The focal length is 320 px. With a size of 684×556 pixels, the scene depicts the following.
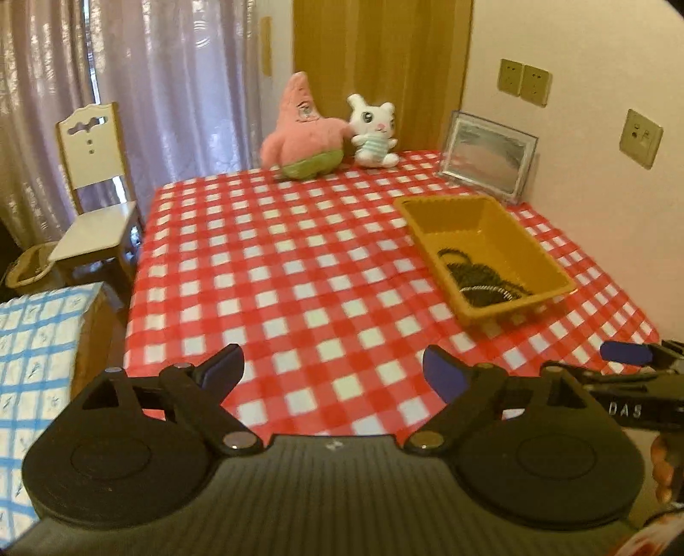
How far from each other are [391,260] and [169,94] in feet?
4.451

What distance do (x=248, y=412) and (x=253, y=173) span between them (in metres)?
0.580

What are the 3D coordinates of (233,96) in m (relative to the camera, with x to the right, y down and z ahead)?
(-0.477, -0.826, 1.298)

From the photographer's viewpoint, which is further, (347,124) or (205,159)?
(205,159)

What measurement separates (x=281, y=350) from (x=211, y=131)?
139.2 cm

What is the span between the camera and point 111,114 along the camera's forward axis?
1041 mm

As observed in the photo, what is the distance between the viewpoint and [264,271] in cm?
47.0

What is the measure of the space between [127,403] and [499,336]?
42.1 cm

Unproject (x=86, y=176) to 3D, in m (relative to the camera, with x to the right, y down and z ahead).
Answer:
(-1.207, -0.456, 1.152)

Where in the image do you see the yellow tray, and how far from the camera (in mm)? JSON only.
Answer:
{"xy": [552, 267], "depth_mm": 401}

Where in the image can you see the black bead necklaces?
(479,277)

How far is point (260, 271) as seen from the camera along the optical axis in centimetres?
47.0

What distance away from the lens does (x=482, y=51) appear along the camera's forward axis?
644mm

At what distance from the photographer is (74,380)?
1.814 ft

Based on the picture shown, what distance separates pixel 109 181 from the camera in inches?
49.30

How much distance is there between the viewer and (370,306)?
0.426 m

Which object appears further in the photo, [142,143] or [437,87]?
[142,143]

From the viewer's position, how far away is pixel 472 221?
1.820 ft

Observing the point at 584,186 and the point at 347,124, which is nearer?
the point at 584,186

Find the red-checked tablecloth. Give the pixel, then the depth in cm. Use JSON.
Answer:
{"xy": [299, 273], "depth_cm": 47.2}
